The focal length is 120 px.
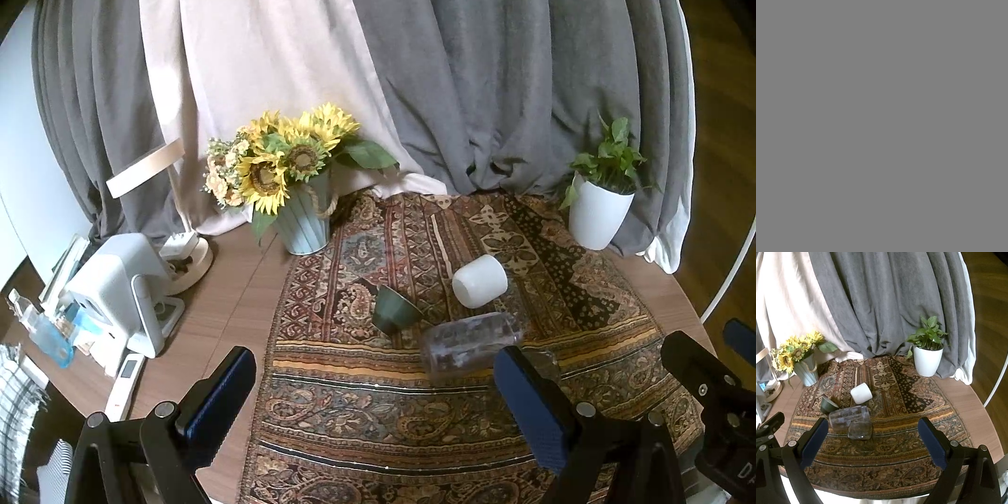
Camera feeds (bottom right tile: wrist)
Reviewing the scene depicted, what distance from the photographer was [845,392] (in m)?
0.507

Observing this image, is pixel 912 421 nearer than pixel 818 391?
Yes

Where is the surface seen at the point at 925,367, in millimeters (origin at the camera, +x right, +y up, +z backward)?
(200, 50, -521)

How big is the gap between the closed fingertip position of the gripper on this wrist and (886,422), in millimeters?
269

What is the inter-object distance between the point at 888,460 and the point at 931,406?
249 millimetres

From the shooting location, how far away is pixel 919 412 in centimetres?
39.6

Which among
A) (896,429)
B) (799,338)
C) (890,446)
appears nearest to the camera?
(890,446)

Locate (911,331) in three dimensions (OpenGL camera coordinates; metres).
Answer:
(0.162, 0.251, -0.605)

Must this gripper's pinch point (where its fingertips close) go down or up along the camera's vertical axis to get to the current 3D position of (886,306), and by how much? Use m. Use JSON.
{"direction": "up", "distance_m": 0.341}

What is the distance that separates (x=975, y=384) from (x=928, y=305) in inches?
16.61

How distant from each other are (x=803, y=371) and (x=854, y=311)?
0.377 metres

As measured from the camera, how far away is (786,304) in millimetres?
385

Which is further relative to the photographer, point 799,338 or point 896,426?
point 799,338

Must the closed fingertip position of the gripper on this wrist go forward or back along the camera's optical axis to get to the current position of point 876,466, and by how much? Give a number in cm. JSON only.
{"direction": "forward", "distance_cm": 12.9}

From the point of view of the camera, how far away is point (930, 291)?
36.3 centimetres

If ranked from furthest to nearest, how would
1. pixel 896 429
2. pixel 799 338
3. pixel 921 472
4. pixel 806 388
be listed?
pixel 806 388 → pixel 799 338 → pixel 896 429 → pixel 921 472

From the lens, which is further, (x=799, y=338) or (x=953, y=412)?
(x=799, y=338)

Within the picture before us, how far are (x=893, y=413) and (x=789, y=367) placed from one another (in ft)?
1.562

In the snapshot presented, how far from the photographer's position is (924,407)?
414 millimetres

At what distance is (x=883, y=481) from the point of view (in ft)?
0.721

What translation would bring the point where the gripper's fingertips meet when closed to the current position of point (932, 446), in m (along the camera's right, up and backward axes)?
(0.050, -0.010, 0.048)

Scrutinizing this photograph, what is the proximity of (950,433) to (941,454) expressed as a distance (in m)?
0.334

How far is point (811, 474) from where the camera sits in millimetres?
218

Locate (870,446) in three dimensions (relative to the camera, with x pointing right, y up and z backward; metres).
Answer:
(-0.031, -0.199, -0.310)

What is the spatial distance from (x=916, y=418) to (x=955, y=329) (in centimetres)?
37.9

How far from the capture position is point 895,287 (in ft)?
1.429

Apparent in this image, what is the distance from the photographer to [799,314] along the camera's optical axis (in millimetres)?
442
